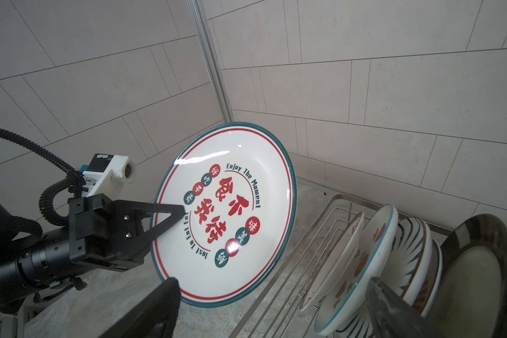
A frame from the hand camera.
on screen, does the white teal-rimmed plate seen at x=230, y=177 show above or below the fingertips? Above
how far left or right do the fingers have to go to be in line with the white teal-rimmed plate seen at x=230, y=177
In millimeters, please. Left: 45mm
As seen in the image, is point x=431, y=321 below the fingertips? Yes
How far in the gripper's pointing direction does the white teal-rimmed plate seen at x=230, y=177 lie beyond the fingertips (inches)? Around 6.4in
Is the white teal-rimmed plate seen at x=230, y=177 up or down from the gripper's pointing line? Down
